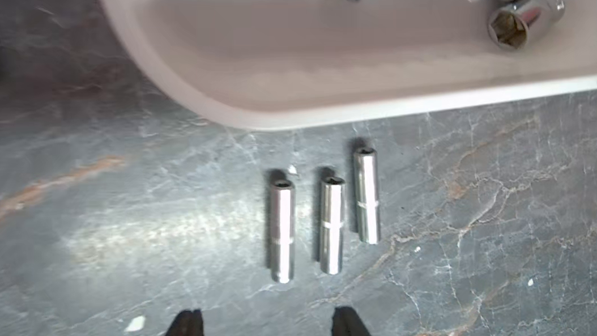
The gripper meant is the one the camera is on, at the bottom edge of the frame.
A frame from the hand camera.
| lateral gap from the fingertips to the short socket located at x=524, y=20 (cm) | right by 13 |
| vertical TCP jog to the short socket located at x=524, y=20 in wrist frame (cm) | up by 4 |
